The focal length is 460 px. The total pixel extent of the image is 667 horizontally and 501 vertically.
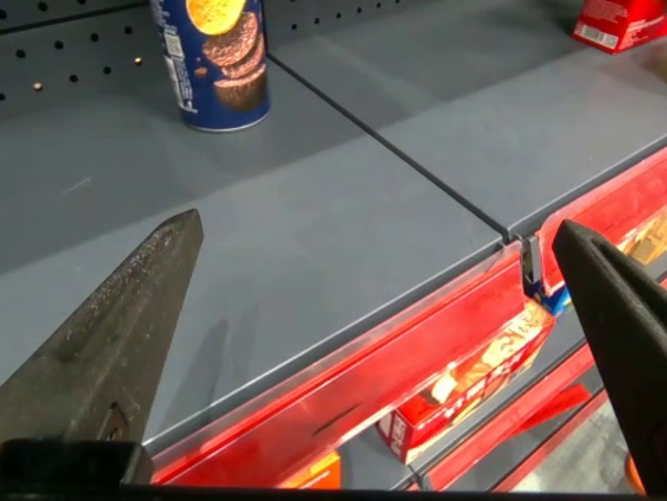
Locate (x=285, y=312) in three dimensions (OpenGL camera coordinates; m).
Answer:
(-0.022, -0.028, -0.211)

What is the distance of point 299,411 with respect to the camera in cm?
18.8

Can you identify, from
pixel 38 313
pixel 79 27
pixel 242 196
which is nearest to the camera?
pixel 38 313

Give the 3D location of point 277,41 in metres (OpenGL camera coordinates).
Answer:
(-0.048, 0.180, -0.395)

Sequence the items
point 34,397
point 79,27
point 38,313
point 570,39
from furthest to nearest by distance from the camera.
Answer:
point 570,39, point 79,27, point 38,313, point 34,397

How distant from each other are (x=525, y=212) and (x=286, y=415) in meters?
0.17

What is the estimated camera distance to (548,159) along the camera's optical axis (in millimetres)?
297

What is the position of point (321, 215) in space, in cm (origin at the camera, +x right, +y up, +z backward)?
(-0.6, 2.0, -25.6)

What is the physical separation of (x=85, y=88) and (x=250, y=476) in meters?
0.31

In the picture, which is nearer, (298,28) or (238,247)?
(238,247)

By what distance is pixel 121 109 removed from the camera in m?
0.32

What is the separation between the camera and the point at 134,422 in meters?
0.09

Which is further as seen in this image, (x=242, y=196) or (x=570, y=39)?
(x=570, y=39)

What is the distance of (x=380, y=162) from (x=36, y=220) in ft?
0.64

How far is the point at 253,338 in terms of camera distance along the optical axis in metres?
0.20

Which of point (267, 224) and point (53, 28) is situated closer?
point (267, 224)

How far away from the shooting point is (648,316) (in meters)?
0.09

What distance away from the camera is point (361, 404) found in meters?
0.20

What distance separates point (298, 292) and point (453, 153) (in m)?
0.15

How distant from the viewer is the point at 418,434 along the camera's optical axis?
496 millimetres

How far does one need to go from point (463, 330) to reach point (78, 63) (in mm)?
326

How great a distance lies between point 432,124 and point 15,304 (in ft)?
0.87

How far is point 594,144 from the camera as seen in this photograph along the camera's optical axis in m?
0.31
